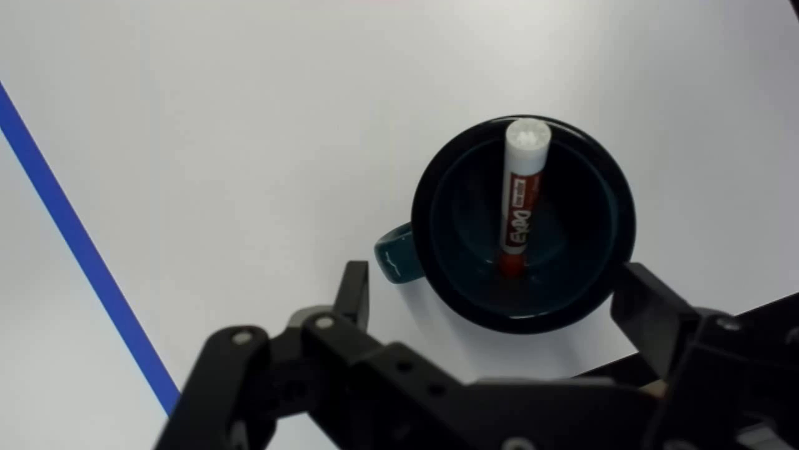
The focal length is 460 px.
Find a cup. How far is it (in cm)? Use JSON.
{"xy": [442, 247], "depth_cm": 23.5}
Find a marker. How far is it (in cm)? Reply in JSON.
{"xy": [528, 133], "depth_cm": 19.4}
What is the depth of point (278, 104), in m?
0.318
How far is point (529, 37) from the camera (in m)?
0.282
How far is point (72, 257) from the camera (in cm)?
36.2
